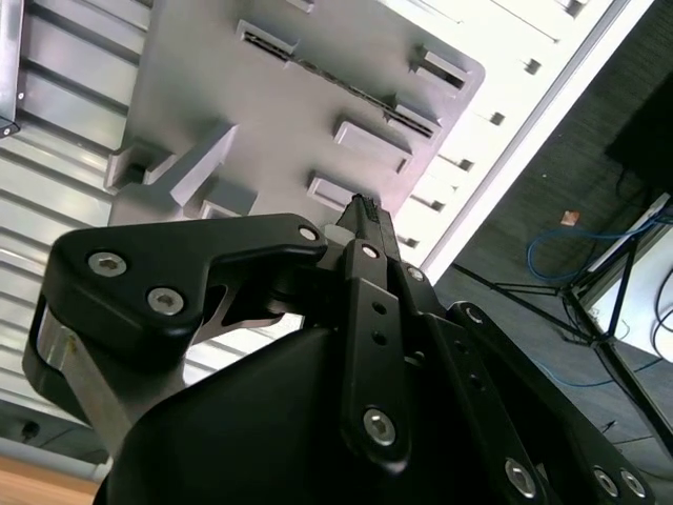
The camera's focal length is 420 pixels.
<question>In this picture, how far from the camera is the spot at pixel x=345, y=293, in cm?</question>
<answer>About 10.1 centimeters</answer>
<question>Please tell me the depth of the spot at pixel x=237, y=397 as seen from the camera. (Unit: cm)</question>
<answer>About 6.7 centimeters</answer>
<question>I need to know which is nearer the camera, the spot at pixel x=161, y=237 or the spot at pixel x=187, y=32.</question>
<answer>The spot at pixel x=161, y=237</answer>
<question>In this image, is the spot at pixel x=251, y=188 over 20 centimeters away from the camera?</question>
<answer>Yes</answer>
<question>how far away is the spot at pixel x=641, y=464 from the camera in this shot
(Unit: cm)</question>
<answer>About 190.8 centimeters</answer>
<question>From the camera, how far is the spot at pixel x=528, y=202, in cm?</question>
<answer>About 122.6 centimeters</answer>
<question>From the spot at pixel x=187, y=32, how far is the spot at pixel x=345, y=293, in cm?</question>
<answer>About 25.4 centimeters</answer>
